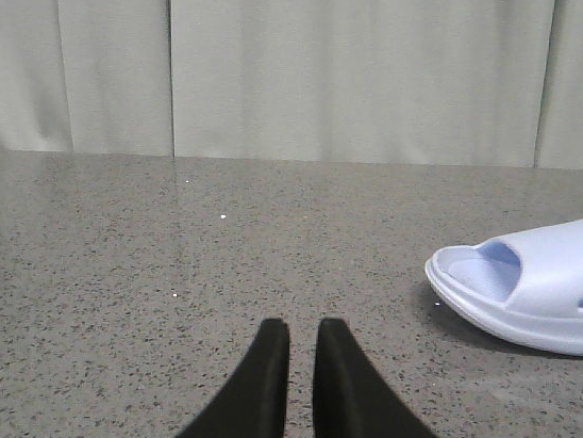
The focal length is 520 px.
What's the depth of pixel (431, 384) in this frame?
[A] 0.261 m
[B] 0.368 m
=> A
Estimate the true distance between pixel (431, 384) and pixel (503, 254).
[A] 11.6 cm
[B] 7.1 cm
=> A
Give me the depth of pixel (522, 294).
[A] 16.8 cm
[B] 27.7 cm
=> B
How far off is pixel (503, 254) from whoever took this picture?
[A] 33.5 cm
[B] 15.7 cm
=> A
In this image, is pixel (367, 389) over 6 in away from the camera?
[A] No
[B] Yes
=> A
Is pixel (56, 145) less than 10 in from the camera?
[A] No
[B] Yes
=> A
